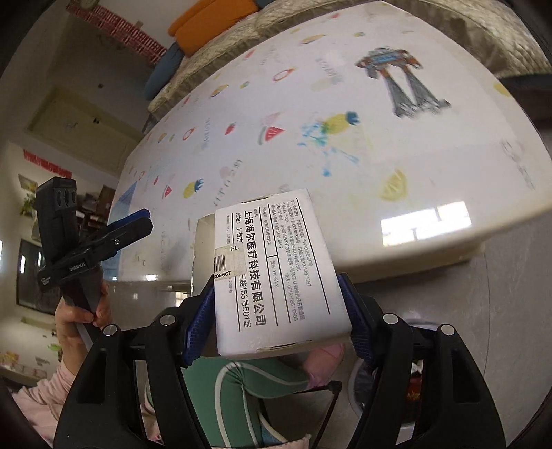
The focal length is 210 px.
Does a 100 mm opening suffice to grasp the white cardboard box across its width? Yes.
